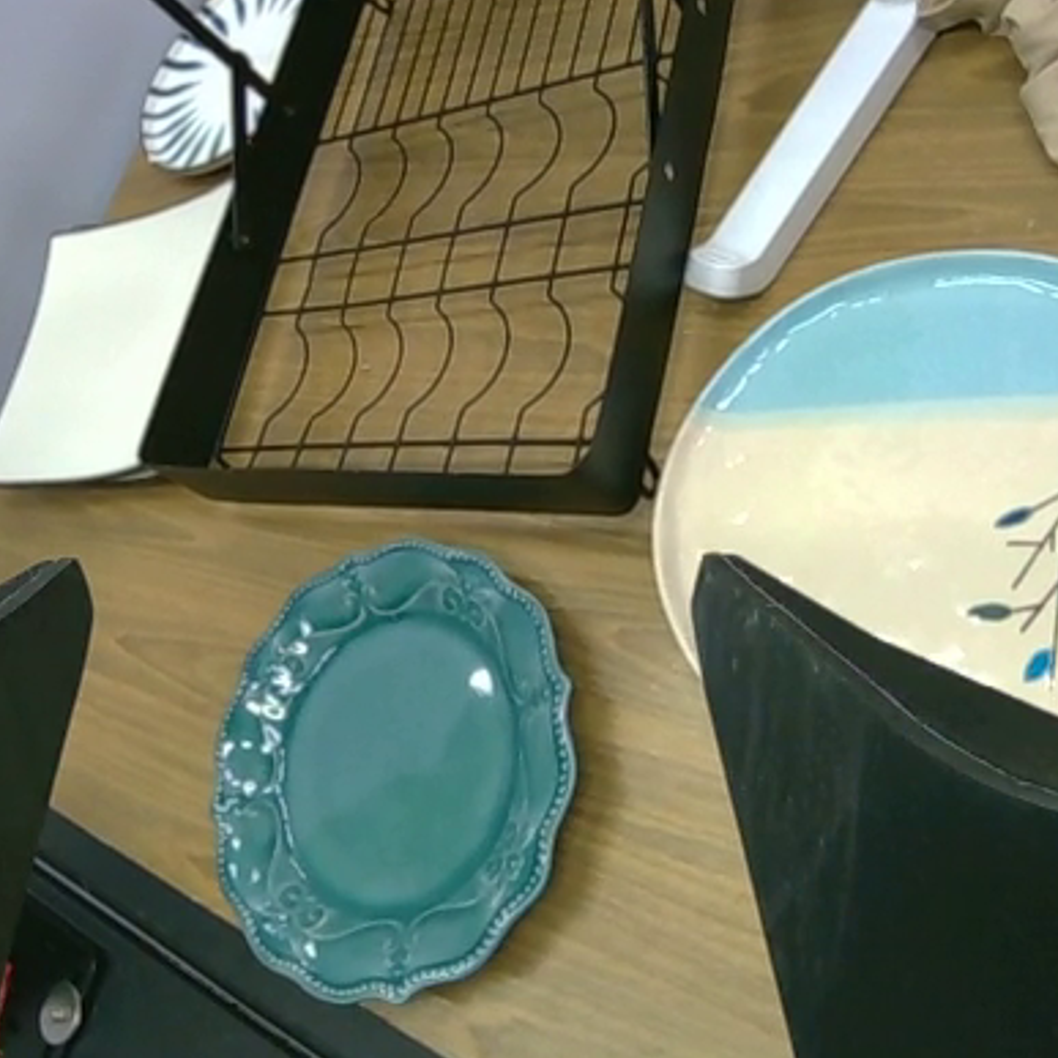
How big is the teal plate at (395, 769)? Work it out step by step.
Actual size ≈ 20.1 cm
Opposite edges: (329, 1000), (456, 550)
Size in the image = sqrt((456 - 329)^2 + (1000 - 550)^2) = 468 px
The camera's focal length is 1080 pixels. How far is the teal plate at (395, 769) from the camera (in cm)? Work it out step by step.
Distance from the camera = focal length * actual size / size in the image = 1080 * 20.1 / 468 = 46.4 cm
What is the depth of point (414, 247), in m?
0.62
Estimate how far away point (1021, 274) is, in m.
0.41
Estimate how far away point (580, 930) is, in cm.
42.4
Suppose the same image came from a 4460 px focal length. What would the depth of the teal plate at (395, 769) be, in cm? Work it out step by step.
Distance from the camera = focal length * actual size / size in the image = 4460 * 20.1 / 468 = 191.6 cm
